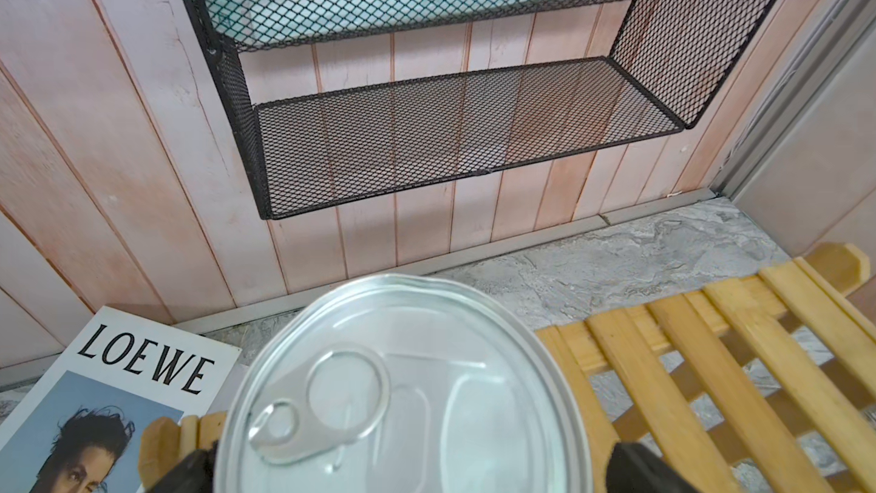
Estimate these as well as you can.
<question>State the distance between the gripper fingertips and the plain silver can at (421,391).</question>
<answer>1.7 cm</answer>
